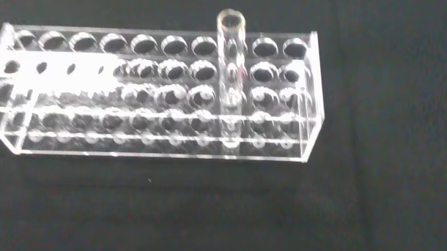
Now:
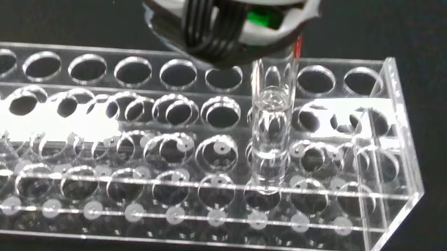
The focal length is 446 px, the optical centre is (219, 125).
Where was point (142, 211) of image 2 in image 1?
[153, 135]
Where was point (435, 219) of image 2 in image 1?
[352, 136]
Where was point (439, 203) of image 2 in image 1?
[356, 126]
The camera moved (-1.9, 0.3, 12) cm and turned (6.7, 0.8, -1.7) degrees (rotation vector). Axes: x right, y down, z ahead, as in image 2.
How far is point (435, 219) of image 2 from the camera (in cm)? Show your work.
Same point in image 1: (352, 136)
Lens distortion: small
Without the rotation = (352, 136) rotated by (-6.7, -0.8, 1.7) degrees = (345, 192)
Shift in x = 345 − 435 = -90 px
Pixels from centre = 345 − 219 = 126 px
Depth = (focal length × move right − pixels from centre × move ahead) / shift = (446 × (-1.9) − 126 × 12) / (-90) = (-847.4 − 1512) / (-90) = -2359.4 / (-90) = 26.2 cm
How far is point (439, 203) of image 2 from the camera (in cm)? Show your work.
Same point in image 1: (356, 126)
Lens distortion: small
Without the rotation = (356, 126) rotated by (-6.7, -0.8, 1.7) degrees = (349, 182)
Shift in x = 349 − 439 = -90 px
Pixels from centre = 349 − 219 = 130 px
Depth = (focal length × move right − pixels from centre × move ahead) / shift = (446 × (-1.9) − 130 × 12) / (-90) = (-847.4 − 1560) / (-90) = -2407.4 / (-90) = 26.7 cm
